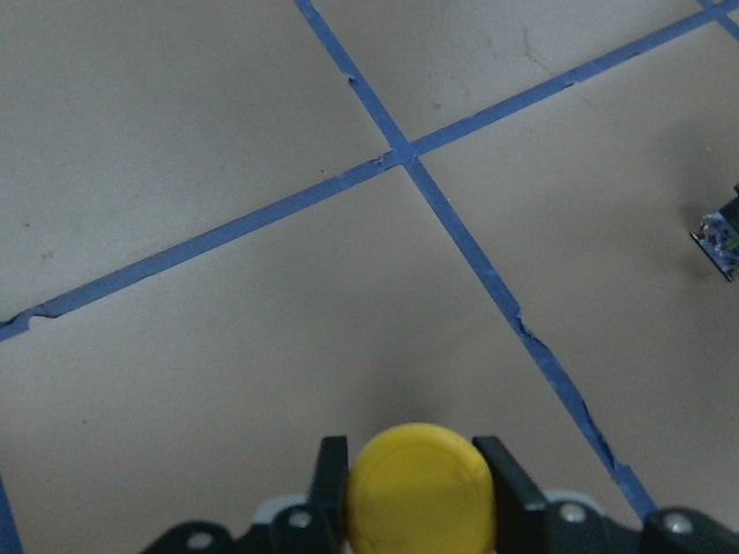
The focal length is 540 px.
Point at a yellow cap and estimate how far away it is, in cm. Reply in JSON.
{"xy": [419, 487], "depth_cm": 13.3}
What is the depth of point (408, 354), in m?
0.254
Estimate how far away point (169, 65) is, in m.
0.314
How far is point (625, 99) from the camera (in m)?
0.318
